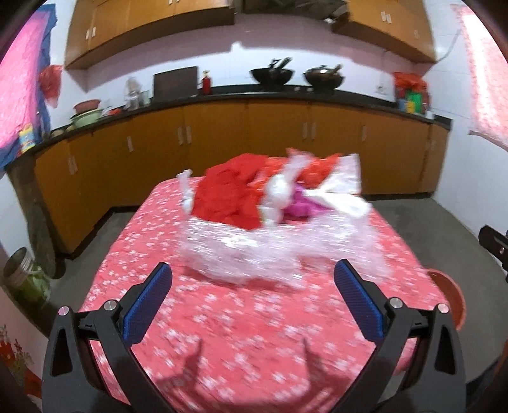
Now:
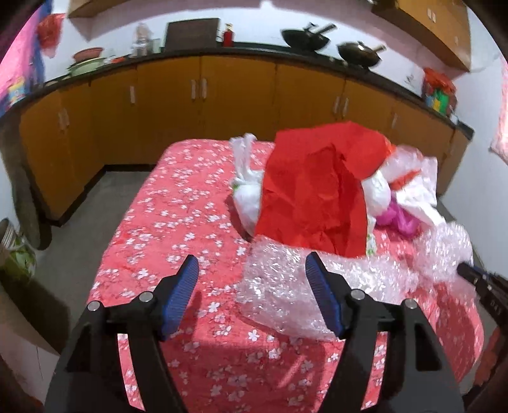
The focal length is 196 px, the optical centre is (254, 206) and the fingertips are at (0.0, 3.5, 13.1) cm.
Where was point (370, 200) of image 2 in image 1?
[269, 196]
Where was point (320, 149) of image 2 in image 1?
[224, 170]
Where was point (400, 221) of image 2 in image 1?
[311, 210]
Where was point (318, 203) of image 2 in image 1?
[221, 200]
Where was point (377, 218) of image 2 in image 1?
[284, 209]
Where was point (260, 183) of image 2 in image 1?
[193, 196]
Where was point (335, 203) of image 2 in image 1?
[232, 199]
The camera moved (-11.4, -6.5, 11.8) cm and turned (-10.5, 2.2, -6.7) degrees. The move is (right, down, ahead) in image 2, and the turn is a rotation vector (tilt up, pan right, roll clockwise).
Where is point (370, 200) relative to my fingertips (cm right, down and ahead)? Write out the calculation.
In image 1: (269, 196)
Lens distortion: too large to triangulate
Estimated depth: about 20.2 cm
Right of the camera: about 13.7 cm
Down from the camera: about -0.7 cm
From the fingertips = (right, down, depth) - fingertips = (13.7, -0.7, 20.2) - (0.0, 3.5, 13.1) = (13.7, -4.2, 7.1) cm
Between the fingers? no
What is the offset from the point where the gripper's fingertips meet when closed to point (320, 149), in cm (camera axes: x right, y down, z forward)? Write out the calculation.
In image 1: (224, 170)
Lens distortion: small
Without the rotation = (224, 170) rotated by (10.5, -2.2, 6.7) degrees = (221, 127)
Disparity in x = 221 - 320 = -99 px
Pixels from centre = 221 - 254 = -33 px
Depth = (focal length * move right - pixels from centre * move ahead) / disparity = (196 * (-11.4) - (-33) * 11.8) / (-99) = (-2234.4 - (-389.4)) / (-99) = -1845 / (-99) = 18.6 cm
Right of the camera: about 6.8 cm
Down from the camera: about -5.9 cm
From the fingertips = (right, down, depth) - fingertips = (6.8, -5.9, 18.6) - (0.0, 3.5, 13.1) = (6.8, -9.4, 5.5) cm
Between the fingers? no
